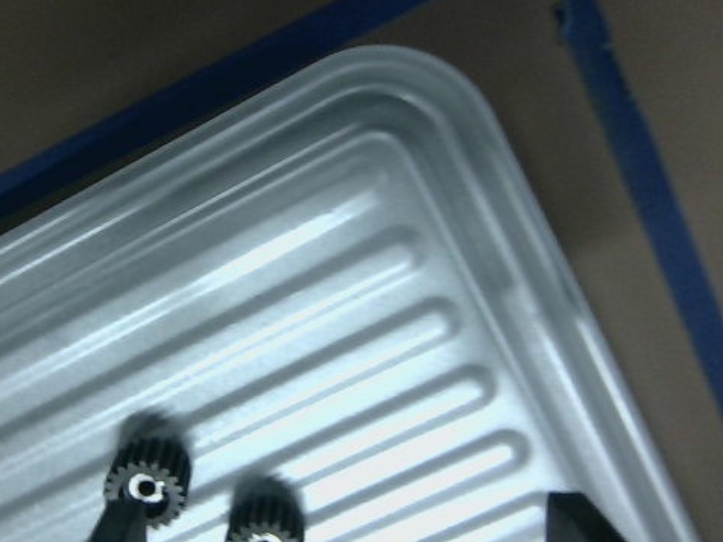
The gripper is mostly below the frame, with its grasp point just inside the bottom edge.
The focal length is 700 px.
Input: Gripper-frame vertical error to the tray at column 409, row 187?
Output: 7.6 cm up.
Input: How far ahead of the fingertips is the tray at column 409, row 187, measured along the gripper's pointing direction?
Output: 1.9 cm.
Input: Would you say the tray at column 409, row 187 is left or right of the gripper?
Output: Right.
